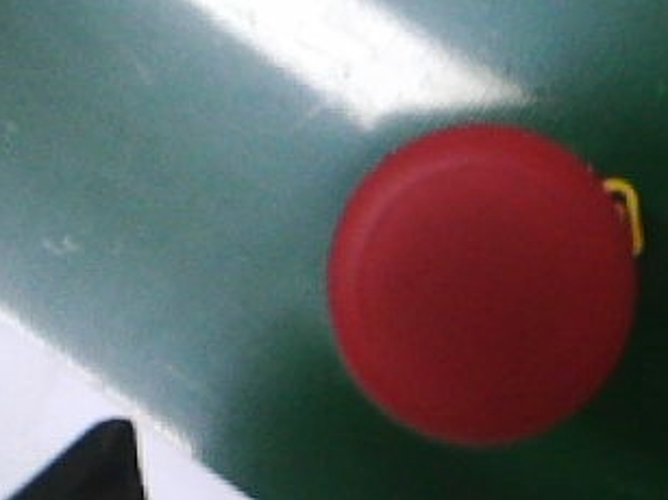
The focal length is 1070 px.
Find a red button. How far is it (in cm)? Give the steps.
Location: (484, 268)
Opposite edges: (481, 125), (481, 442)
Size in pixels = 442 − 125 = 317 px
True size ≈ 4.3 cm
Depth = focal length × true size ÷ size in pixels = 1070 × 4.3 ÷ 317 = 14.5 cm
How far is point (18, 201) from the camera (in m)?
0.207
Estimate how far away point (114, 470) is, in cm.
10.1
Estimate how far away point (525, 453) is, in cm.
20.4
